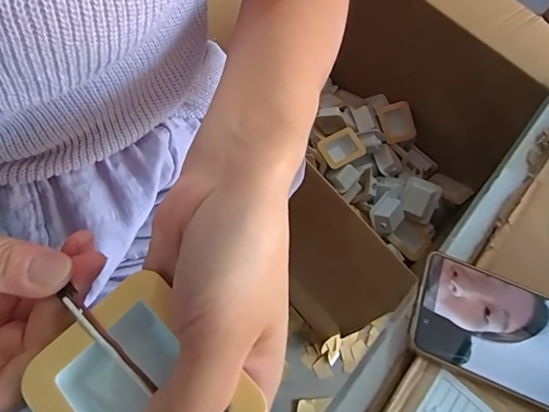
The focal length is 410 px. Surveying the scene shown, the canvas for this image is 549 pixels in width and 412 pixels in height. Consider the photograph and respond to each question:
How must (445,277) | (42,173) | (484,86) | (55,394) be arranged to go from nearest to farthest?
(55,394)
(42,173)
(445,277)
(484,86)

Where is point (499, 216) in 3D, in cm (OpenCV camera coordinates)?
(19.0, 0.6, 36.5)

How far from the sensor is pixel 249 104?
0.669 ft

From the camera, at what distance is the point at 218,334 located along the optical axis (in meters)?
0.149

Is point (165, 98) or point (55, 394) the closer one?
point (55, 394)

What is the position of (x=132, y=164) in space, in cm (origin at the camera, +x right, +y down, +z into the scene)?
(-9.9, -2.9, 27.6)

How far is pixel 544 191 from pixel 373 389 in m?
0.229

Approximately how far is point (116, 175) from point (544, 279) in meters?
0.336

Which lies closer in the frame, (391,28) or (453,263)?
(453,263)

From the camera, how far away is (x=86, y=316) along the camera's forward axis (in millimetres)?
170

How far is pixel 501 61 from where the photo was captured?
0.648 metres

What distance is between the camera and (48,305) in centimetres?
18.0

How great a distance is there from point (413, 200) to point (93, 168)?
0.639m

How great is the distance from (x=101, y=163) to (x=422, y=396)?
269mm

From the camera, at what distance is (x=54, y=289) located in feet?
0.568

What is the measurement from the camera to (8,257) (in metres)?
0.170

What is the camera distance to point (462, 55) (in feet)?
2.303

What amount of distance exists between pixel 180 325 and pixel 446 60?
0.741 m

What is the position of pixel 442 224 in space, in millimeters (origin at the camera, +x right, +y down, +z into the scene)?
(334, 32, 858)

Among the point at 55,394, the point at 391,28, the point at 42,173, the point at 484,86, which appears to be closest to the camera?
the point at 55,394

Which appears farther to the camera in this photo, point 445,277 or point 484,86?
point 484,86

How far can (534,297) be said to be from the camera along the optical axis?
323 mm

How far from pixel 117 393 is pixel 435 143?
0.815 m
